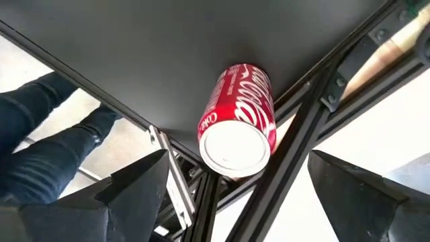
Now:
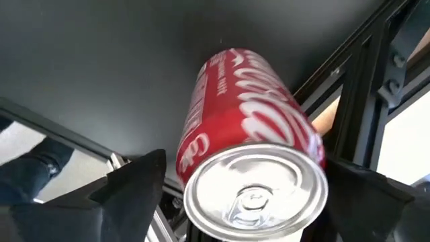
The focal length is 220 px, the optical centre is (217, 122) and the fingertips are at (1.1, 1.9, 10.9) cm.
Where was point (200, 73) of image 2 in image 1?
[221, 77]
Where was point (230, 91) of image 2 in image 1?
[233, 94]
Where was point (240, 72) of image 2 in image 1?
[243, 84]
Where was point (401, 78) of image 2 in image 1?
[338, 93]
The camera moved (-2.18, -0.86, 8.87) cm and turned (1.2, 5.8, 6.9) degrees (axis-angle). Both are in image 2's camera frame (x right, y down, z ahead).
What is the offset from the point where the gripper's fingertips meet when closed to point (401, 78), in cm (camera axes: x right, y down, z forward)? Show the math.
Match in image 1: (338, 93)
Lens distortion: small
With the camera's turn undone = (338, 93) rotated by (-1.2, -5.8, -6.9) degrees = (306, 87)
Parallax in x = 306 − 401 = -95 px
Pixels from centre = 306 − 217 = 89 px
Depth = (focal length × move right − pixels from centre × move ahead) / parallax = (220 × (-2.18) − 89 × 8.87) / (-95) = (-479.6 − 789.43) / (-95) = -1269.03 / (-95) = 13.4 cm
Right of the camera ≈ 11.4 cm
Down from the camera ≈ -2.7 cm
From the fingertips = (right, down, depth) − fingertips = (11.4, -2.7, 13.4) − (1.1, 1.9, 10.9) = (10.3, -4.6, 2.5) cm
If I closed now, would that point be between the fingertips? no
